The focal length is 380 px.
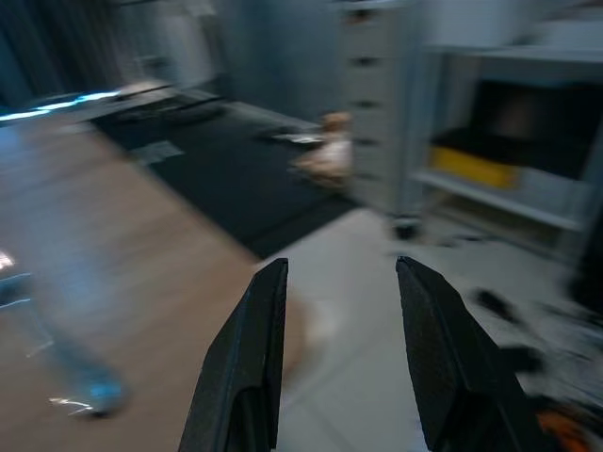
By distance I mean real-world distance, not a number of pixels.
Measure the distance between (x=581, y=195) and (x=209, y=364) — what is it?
3.790 ft

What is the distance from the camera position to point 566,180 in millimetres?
988

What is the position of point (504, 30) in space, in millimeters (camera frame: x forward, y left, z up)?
(943, -496, 468)

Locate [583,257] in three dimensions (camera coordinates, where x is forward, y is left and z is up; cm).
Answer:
(95.9, -70.2, -9.1)

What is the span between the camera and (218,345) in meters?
0.08

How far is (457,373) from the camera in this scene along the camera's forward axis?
0.225 feet

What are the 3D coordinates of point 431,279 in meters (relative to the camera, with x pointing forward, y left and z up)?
(0.095, -0.032, -0.014)

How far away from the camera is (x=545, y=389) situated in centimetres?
84.6

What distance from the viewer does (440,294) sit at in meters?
0.09

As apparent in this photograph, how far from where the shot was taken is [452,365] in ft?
0.23

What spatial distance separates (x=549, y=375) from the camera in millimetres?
866

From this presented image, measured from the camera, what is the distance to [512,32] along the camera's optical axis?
3.126 feet

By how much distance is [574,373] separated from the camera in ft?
2.84
